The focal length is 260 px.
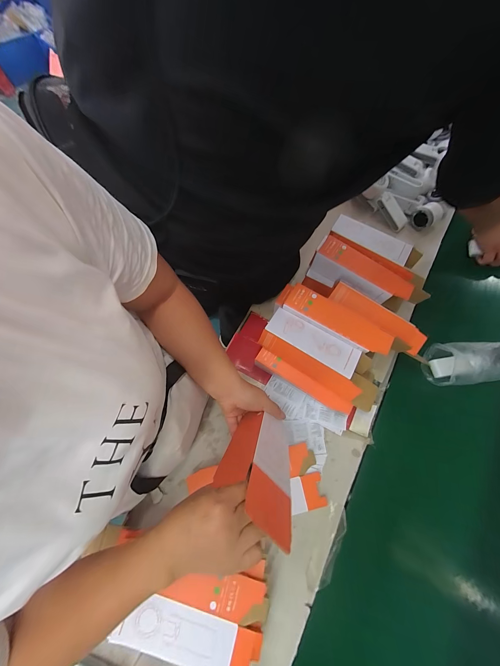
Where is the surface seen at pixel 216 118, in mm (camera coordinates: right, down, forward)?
(-32, -208, 254)

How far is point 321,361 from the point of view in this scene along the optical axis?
1.535 feet

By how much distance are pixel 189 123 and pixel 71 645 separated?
0.514 meters

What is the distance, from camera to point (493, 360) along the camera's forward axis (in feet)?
1.775

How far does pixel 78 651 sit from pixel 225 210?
18.63 inches

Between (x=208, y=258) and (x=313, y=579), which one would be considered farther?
(x=313, y=579)

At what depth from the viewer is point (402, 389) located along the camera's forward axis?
106.2 centimetres

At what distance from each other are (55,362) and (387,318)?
0.515m

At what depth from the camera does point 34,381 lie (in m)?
0.160

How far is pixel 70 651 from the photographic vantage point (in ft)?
0.789

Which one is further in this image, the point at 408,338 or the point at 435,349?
the point at 435,349

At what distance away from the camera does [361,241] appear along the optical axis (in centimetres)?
59.8

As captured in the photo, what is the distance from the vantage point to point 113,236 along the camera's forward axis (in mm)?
227

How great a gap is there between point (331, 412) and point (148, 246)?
0.466 meters

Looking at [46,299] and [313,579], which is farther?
[313,579]

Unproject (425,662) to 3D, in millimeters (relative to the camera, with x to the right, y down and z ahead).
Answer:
(378, 709, 564)

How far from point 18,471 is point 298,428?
0.457m

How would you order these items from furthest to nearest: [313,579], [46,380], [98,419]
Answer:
[313,579] → [98,419] → [46,380]

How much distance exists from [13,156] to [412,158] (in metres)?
0.887

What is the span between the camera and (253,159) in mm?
286

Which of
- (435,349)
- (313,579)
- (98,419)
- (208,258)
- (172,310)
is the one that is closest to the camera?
(98,419)

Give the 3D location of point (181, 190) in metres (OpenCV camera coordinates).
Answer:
(-0.083, -0.172, 0.316)

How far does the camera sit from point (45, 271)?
164mm
